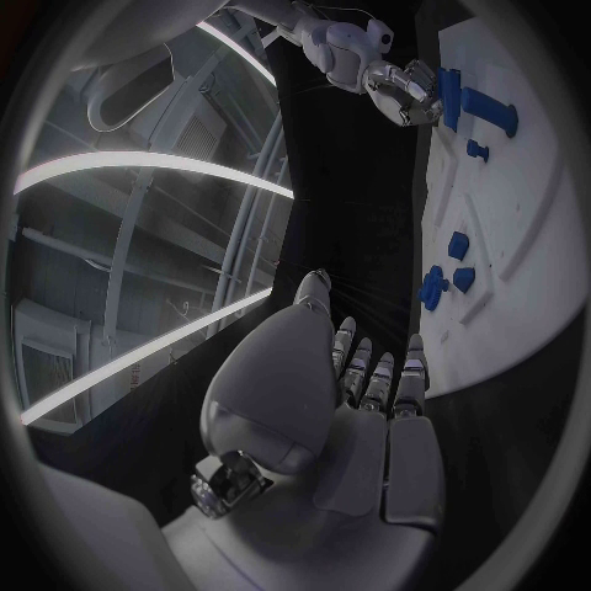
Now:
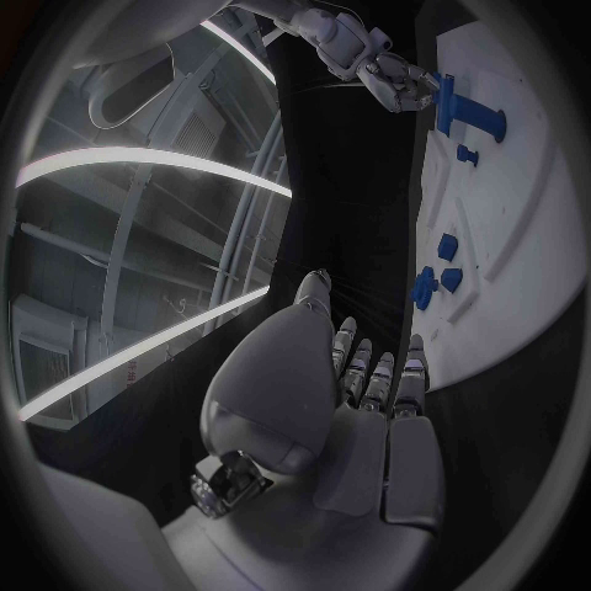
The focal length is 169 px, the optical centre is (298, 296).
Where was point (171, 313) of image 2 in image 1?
[174, 316]
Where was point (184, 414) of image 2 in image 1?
[187, 417]
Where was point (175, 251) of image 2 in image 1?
[177, 254]
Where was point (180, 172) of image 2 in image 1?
[181, 176]
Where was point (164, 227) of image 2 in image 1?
[166, 230]
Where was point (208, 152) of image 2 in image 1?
[209, 154]
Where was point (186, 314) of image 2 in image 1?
[189, 317]
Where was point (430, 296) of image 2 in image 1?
[439, 296]
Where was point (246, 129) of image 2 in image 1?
[247, 131]
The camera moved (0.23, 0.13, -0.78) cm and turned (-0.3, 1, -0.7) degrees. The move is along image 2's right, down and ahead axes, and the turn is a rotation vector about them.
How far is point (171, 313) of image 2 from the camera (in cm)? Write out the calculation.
Match in image 1: (174, 316)
Lens distortion: too large to triangulate
Estimated depth ≈ 198.0 cm
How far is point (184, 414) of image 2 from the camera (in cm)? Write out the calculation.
Match in image 1: (187, 417)
Lens distortion: too large to triangulate
Estimated depth ≈ 59.3 cm
